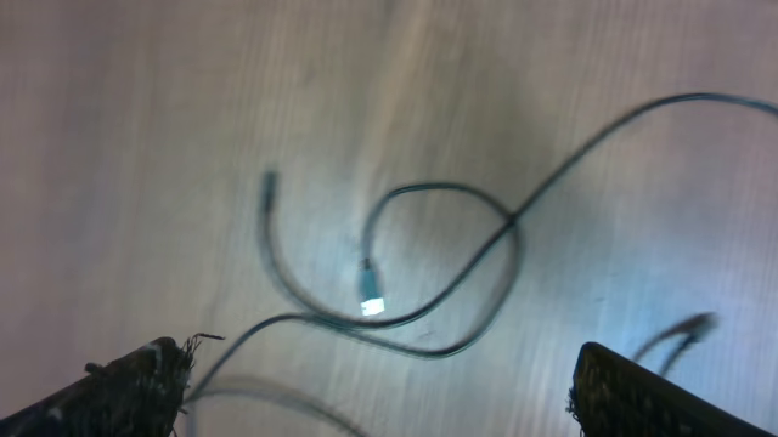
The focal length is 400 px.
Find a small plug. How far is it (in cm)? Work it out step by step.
Location: (371, 298)
Edges: (367, 259), (373, 314)
Size in pixels = sqrt((373 - 367)^2 + (314 - 259)^2) = 55 px
Actual size: about 5.0 cm
Depth = focal length * actual size / size in pixels = 400 * 5.0 / 55 = 36.4 cm
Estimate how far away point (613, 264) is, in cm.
33.3
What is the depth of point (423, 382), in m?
0.348
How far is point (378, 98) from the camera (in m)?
0.341
